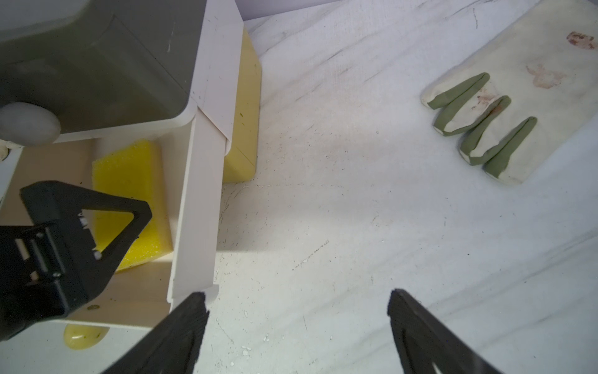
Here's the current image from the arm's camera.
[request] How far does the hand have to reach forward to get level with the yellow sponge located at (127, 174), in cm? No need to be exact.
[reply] Around 13 cm
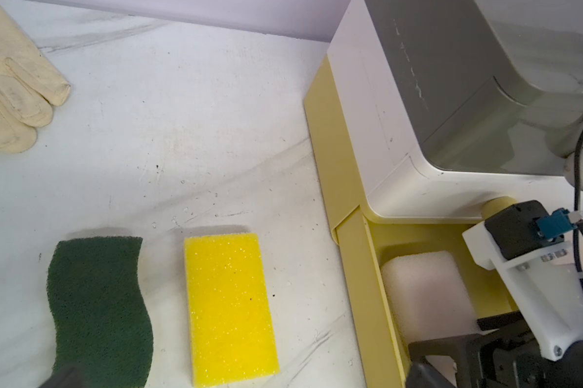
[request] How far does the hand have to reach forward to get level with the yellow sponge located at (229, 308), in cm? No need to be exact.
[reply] Around 15 cm
